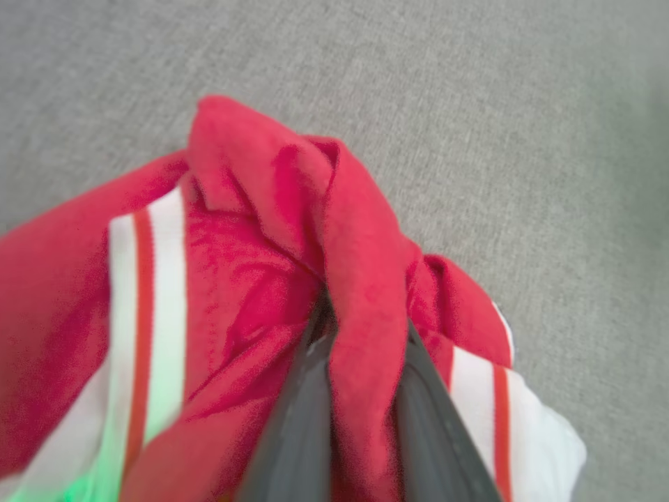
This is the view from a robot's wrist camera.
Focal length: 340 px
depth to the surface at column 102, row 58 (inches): 4
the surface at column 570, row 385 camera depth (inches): 5
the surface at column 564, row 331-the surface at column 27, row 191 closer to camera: surface at column 27, row 191
